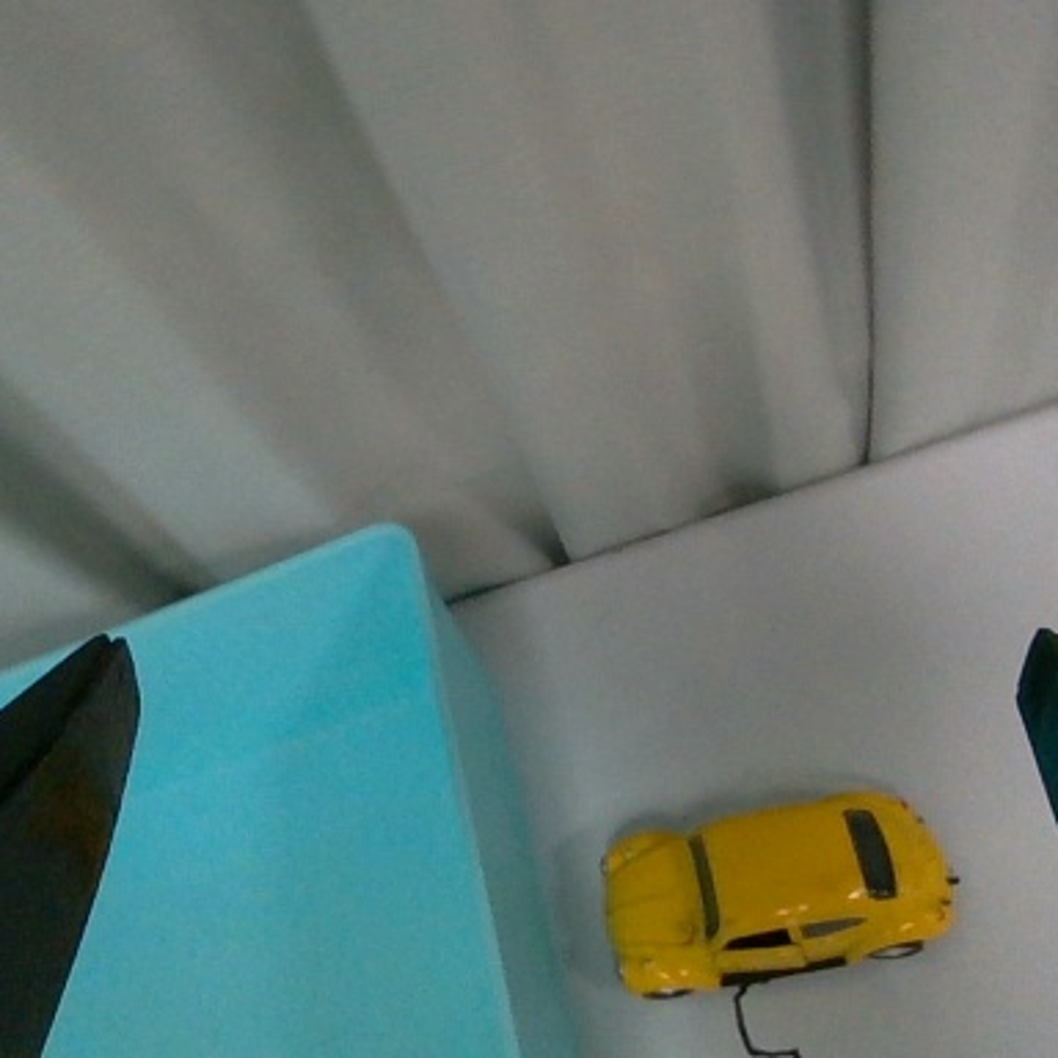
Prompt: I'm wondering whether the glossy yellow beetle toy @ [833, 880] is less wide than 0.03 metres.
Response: No.

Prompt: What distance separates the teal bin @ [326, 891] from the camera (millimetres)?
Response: Approx. 403 millimetres.

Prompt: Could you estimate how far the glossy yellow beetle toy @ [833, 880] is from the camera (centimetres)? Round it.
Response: Approx. 32 centimetres.

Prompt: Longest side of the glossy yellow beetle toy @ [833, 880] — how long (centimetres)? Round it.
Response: Approx. 10 centimetres.

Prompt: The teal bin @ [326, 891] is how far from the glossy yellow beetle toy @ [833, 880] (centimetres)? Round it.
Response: Approx. 18 centimetres.

